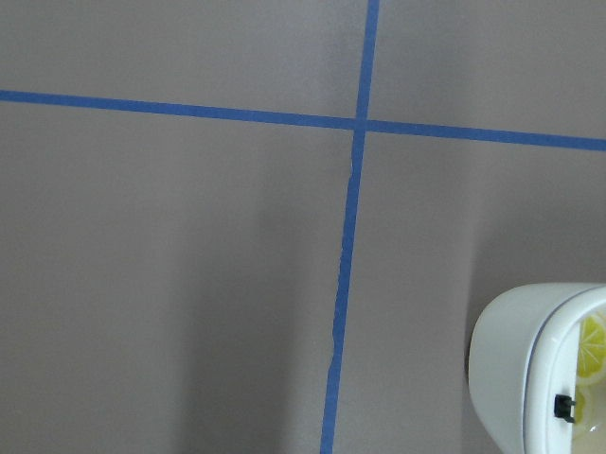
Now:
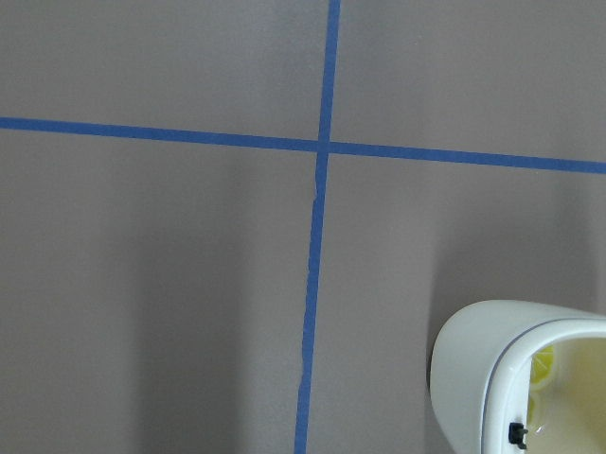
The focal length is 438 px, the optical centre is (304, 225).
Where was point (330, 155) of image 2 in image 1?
[367, 133]
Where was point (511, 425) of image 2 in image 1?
[557, 397]
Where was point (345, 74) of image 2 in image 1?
[384, 53]
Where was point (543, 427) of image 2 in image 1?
[596, 427]
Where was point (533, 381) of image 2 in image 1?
[582, 375]
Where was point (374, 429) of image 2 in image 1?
[406, 418]
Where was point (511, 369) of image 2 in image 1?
[554, 340]
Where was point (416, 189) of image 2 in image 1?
[456, 169]
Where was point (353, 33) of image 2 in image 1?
[394, 13]
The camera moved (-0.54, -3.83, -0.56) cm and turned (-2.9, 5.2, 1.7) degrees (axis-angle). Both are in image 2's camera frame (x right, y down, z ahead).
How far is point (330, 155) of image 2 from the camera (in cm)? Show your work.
In image 1: (367, 133)
Lens distortion: small
Corrected for the turn = (367, 133) rotated by (2.9, -5.2, -1.7) degrees = (324, 109)
Disparity in y = 109 - 155 = -46 px
Pixels from centre = 109 - 225 = -116 px
Depth = (focal length · move down - pixels from centre · move ahead) / disparity = (438 · (-3.83) - (-116) · (-0.56)) / (-46) = (-1677.54 - 64.96) / (-46) = -1742.5 / (-46) = 37.9 cm
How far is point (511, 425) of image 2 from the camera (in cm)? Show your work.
In image 1: (557, 397)
Lens distortion: small
Corrected for the turn = (557, 397) rotated by (2.9, -5.2, -1.7) degrees = (507, 358)
Disparity in y = 358 - 425 = -67 px
Pixels from centre = 358 - 225 = 133 px
Depth = (focal length · move down - pixels from centre · move ahead) / disparity = (438 · (-3.83) - 133 · (-0.56)) / (-67) = (-1677.54 - (-74.48)) / (-67) = -1603.06 / (-67) = 23.9 cm
